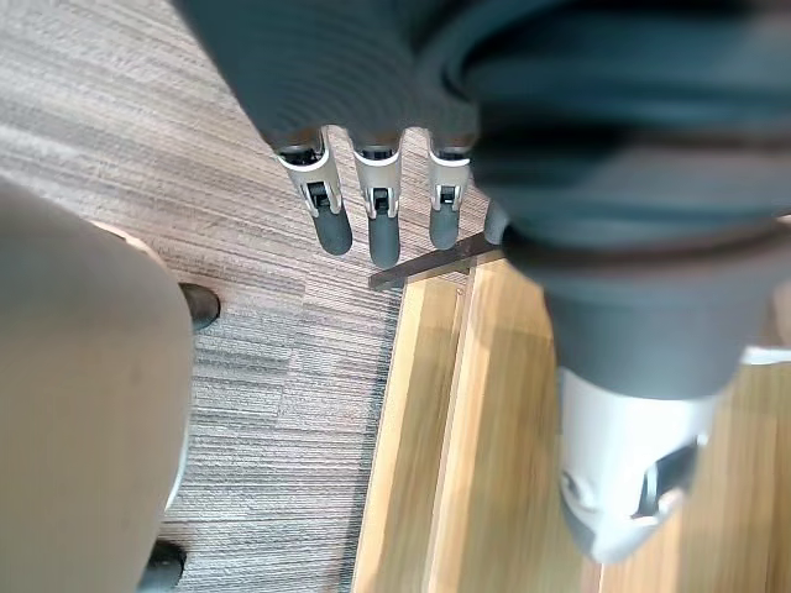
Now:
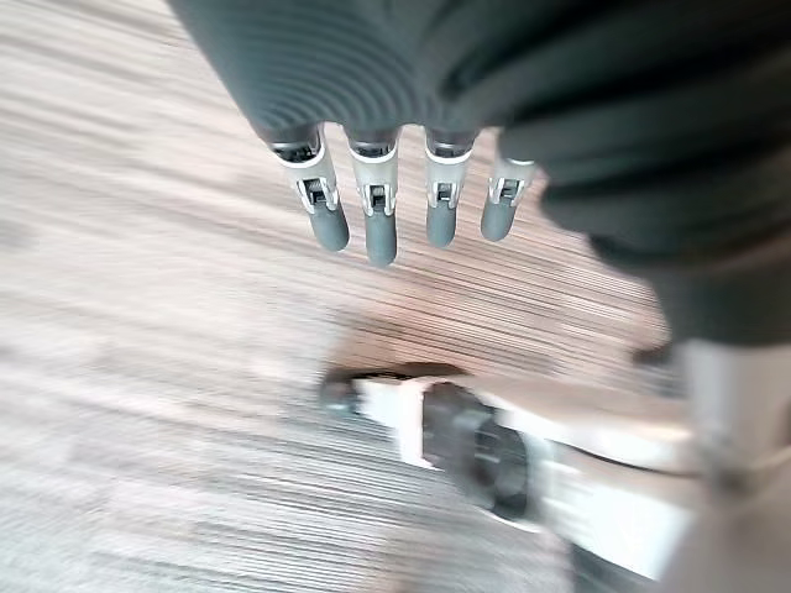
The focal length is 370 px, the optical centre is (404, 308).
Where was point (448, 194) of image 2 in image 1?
on the gripper
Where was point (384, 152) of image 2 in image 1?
on the gripper
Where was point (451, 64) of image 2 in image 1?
on the gripper
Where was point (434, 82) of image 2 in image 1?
on the gripper
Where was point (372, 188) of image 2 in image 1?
on the gripper
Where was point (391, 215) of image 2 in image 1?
on the gripper
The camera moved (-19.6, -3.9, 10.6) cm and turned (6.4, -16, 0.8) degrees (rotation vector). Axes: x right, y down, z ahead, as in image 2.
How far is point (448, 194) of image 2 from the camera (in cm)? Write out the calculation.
Same point in image 1: it moves with the camera, so can't triangulate
Depth by eye: about 14.2 cm
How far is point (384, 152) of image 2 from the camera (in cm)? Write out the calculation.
Same point in image 1: it moves with the camera, so can't triangulate
Depth by eye: about 10.4 cm
